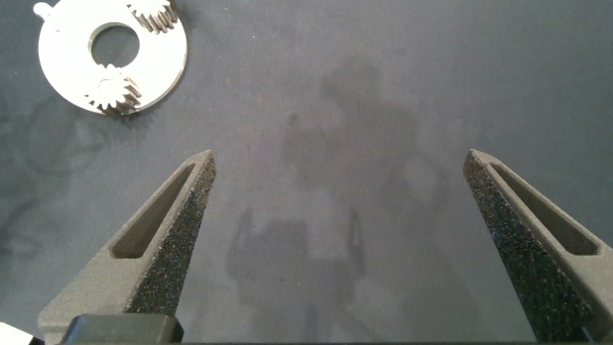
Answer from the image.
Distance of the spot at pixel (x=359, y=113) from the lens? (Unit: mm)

337 mm.

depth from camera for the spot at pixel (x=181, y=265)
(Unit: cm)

9.3 cm.

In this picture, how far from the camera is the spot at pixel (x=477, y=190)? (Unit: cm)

11.5 cm.

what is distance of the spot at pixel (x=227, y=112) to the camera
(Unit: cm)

32.7 cm.

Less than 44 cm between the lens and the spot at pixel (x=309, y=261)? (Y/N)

Y.

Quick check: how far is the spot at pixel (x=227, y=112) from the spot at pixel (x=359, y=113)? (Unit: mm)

135 mm.

